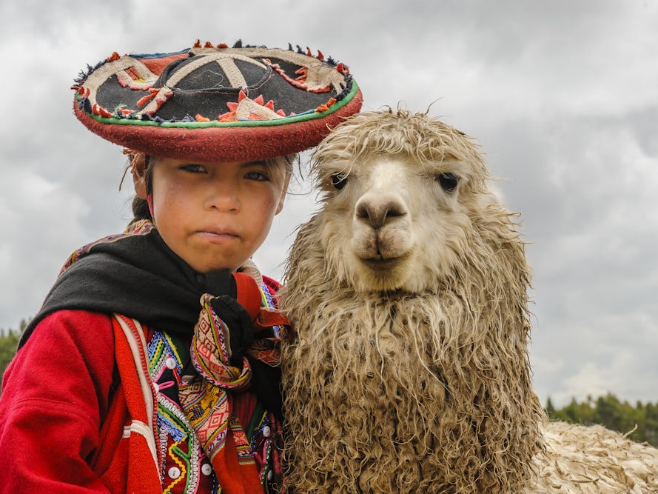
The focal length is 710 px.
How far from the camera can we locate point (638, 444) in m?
3.86

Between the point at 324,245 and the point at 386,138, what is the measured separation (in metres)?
0.42

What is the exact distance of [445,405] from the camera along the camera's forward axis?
2.18m

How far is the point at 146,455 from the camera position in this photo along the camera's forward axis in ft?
6.95

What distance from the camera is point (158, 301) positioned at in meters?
2.33

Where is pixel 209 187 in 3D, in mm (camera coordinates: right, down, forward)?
(-410, -203, 2427)

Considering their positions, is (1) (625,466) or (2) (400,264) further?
(1) (625,466)

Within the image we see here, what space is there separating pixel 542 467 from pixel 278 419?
106 centimetres

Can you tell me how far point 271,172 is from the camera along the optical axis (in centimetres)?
253

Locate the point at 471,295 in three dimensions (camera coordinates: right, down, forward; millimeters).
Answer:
(467, 161, 2339)

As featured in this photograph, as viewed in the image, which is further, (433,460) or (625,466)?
(625,466)

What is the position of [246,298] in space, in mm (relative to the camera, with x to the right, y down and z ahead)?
(-278, 173, 2377)

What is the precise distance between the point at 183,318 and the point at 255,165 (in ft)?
1.90

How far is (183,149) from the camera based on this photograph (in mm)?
2294

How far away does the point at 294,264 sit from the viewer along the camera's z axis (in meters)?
2.59

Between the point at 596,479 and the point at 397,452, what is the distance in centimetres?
136

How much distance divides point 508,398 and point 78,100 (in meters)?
1.87

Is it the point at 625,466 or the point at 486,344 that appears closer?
the point at 486,344

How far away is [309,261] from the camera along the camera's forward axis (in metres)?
2.50

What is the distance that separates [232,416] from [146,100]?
3.83ft

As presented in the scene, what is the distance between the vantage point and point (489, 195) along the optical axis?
2566 millimetres
